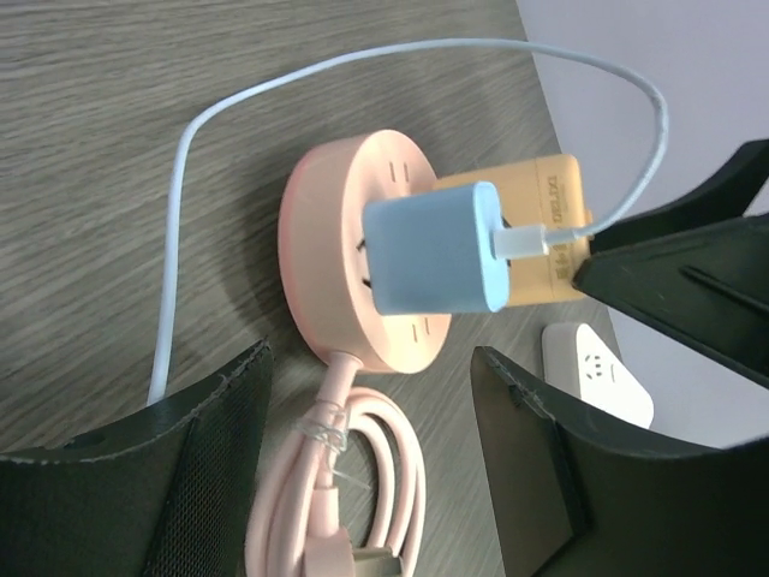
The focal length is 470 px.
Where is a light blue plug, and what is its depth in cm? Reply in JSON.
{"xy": [434, 265], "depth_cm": 15.2}
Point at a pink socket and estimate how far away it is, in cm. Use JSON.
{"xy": [349, 173], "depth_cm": 16.0}
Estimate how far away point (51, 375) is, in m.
0.128
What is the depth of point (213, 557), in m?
0.092
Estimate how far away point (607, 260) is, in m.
0.172
